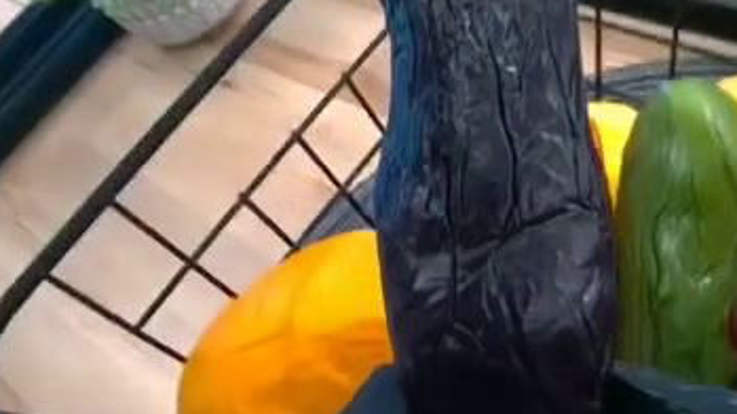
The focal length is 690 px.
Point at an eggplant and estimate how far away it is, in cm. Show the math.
Location: (493, 214)
Endpoints: (382, 281), (614, 267)
Span in pixels = sqrt((614 - 382)^2 + (281 - 267)^2) = 232 px
Physical span ≈ 2.9 cm
Depth = focal length * physical span / span in pixels = 690 * 2.9 / 232 = 8.6 cm
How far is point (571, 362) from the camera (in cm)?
8.3
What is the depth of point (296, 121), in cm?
35.5
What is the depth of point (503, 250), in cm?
8.4
